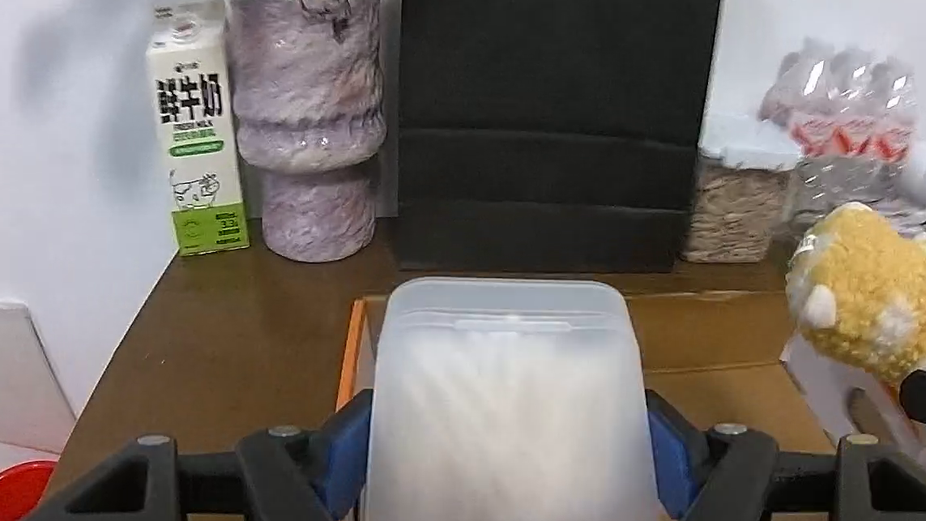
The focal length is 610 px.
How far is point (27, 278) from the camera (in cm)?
64.6
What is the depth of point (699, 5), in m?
0.437
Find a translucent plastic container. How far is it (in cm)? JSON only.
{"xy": [508, 401], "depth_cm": 12.6}
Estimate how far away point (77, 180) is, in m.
0.586
